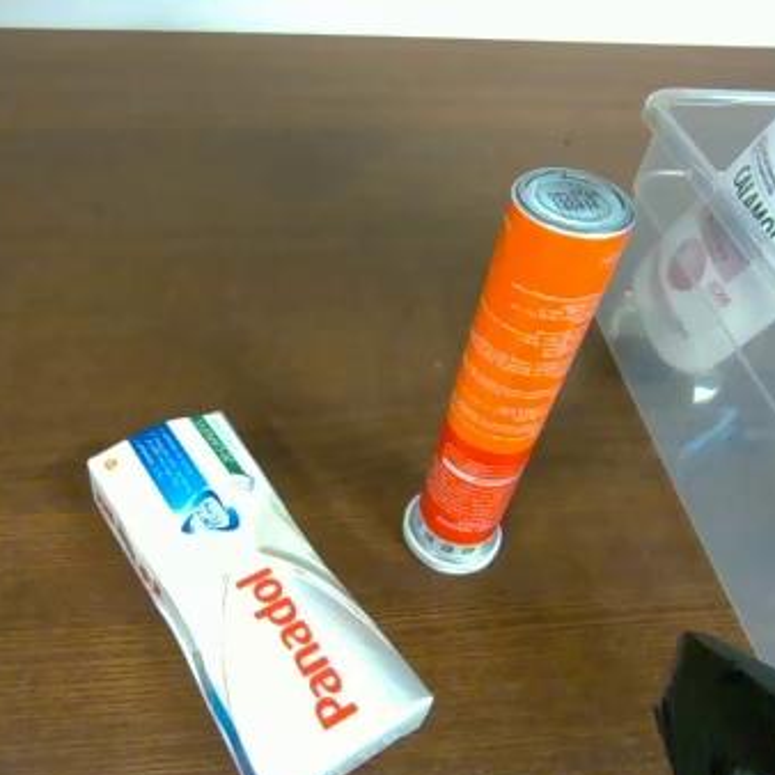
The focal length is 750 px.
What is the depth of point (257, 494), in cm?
23.7
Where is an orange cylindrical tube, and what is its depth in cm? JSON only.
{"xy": [517, 370], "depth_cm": 18.8}
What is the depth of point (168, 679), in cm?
22.6
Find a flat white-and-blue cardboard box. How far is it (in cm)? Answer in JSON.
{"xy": [267, 620], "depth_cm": 20.7}
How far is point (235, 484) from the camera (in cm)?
23.8
